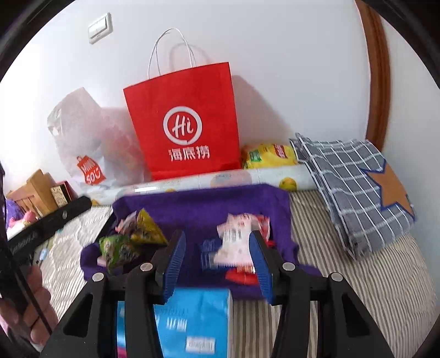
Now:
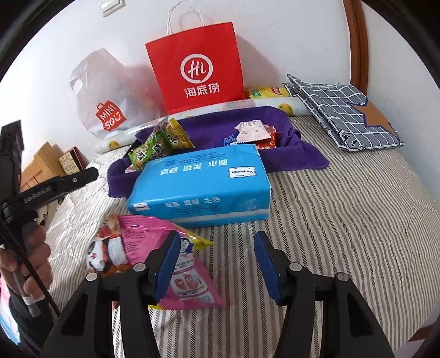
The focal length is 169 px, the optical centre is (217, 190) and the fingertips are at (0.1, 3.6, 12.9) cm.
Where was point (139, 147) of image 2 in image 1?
[109, 239]
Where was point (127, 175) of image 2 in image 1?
[98, 268]
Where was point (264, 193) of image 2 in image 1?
out of view
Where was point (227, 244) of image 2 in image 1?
out of view
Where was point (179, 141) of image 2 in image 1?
[151, 236]
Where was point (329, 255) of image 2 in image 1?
out of view
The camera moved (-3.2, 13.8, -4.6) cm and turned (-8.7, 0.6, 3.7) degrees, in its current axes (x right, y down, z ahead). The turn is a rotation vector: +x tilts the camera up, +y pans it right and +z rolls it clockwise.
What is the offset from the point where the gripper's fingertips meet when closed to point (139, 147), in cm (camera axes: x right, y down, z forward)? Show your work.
Same point in image 1: (109, 239)
Lens distortion: too large to triangulate
Depth ≈ 27.7 cm
Right of the camera ≈ -14.2 cm
Down from the camera ≈ -7.8 cm
Offset = (right, down, depth) - fingertips = (-14.2, -7.8, 27.7) - (0.1, 3.6, 12.9) = (-14.3, -11.4, 14.8) cm
If I closed now, would that point be between the fingertips? no
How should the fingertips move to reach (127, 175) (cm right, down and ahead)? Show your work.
Same point in image 1: (98, 268)
Lens distortion: too large to triangulate
Depth ≈ 25.1 cm
Right of the camera ≈ -14.9 cm
Down from the camera ≈ -2.5 cm
Offset = (right, down, depth) - fingertips = (-14.9, -2.5, 25.1) - (0.1, 3.6, 12.9) = (-15.0, -6.1, 12.2) cm
If I closed now, would that point be between the fingertips? no
